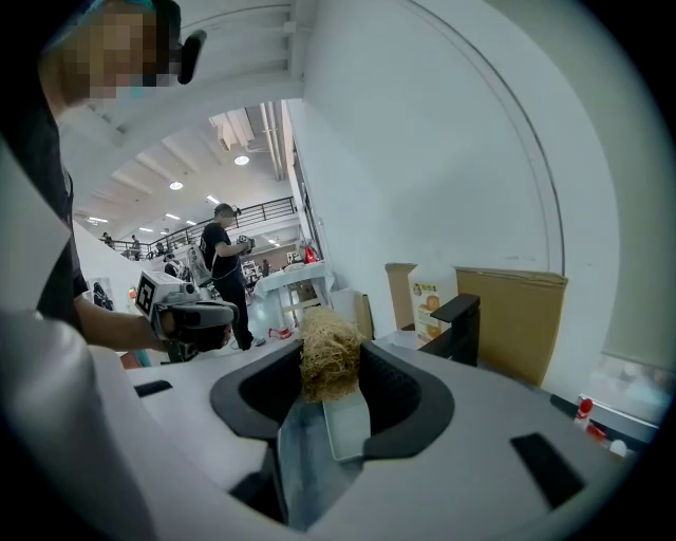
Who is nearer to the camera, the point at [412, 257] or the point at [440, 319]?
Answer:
It looks like the point at [440, 319] is nearer.
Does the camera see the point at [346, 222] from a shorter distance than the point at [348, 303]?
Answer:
Yes
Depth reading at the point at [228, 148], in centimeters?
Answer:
Roughly 368.5 centimetres.
